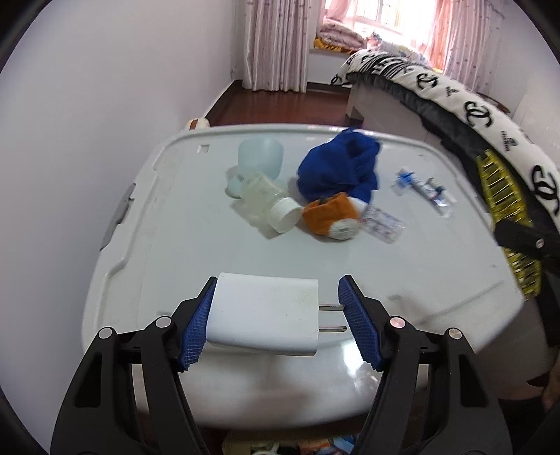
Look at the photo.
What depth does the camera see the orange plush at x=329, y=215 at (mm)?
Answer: 226 millimeters.
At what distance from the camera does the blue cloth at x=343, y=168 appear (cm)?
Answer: 24 centimeters.
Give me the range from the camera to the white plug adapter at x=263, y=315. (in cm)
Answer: 10 centimeters.
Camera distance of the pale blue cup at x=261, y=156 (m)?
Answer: 0.26 meters.
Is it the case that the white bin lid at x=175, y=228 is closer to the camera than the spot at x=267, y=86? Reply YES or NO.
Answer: YES.
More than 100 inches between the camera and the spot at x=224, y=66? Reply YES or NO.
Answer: NO.
